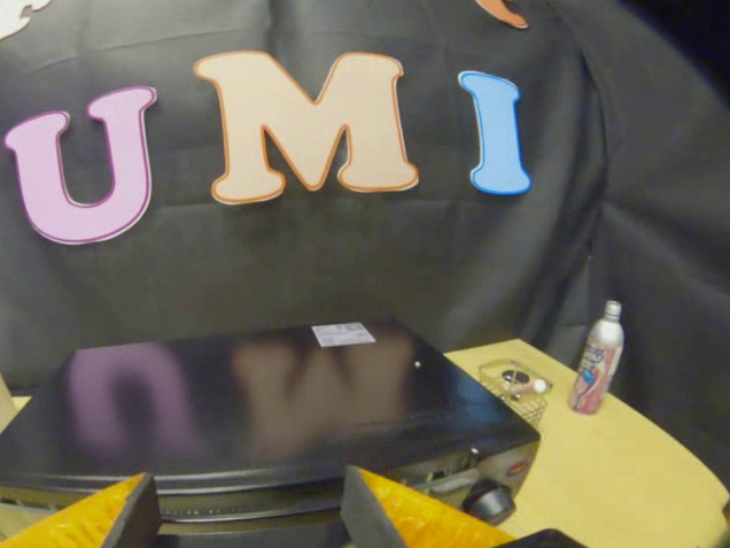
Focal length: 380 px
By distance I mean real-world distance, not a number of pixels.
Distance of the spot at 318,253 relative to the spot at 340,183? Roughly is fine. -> roughly 0.14 metres
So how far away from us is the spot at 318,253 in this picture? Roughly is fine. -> roughly 0.64 metres
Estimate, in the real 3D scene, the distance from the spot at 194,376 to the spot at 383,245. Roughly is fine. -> roughly 0.49 metres
